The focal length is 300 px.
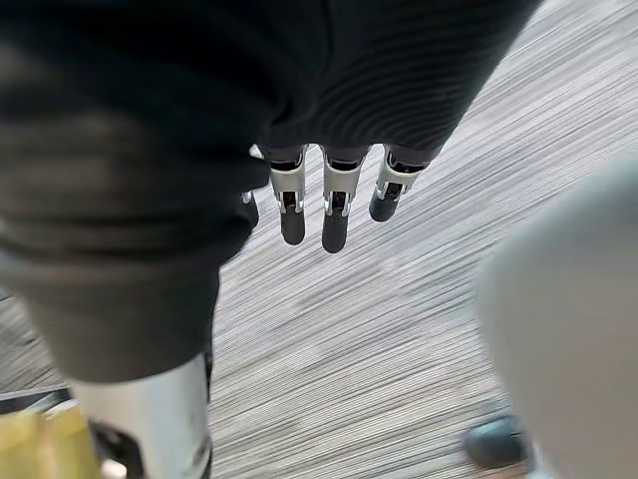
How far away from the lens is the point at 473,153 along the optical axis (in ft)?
1.722

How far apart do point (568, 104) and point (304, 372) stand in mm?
658

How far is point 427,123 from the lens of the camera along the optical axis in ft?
0.239

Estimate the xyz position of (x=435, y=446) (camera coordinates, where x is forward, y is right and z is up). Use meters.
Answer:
(0.496, 0.208, -0.327)

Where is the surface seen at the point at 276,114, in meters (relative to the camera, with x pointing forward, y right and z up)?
(0.054, -0.006, 0.025)

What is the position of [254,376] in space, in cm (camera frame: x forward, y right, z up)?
(64.6, -12.0, -27.3)

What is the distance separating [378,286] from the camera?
22.21 inches

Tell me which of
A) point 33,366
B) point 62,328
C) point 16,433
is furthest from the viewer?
point 33,366

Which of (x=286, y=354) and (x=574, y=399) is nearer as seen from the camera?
(x=574, y=399)

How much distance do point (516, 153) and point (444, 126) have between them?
53.9 centimetres

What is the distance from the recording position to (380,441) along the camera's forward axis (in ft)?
1.744

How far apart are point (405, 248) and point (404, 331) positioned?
0.150m

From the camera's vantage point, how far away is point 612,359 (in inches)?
7.51

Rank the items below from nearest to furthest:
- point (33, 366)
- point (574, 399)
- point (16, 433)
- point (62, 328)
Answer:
point (62, 328)
point (574, 399)
point (16, 433)
point (33, 366)

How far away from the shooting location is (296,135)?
0.237 feet

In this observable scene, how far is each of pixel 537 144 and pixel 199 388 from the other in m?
0.616

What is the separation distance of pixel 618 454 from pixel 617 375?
5.4cm

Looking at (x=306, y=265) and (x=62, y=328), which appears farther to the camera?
(x=306, y=265)

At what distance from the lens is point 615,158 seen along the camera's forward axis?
17.49 inches

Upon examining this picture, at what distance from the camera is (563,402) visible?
212 mm

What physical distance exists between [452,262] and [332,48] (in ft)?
1.747

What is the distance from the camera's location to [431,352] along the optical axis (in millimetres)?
515

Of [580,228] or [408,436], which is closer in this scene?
[580,228]
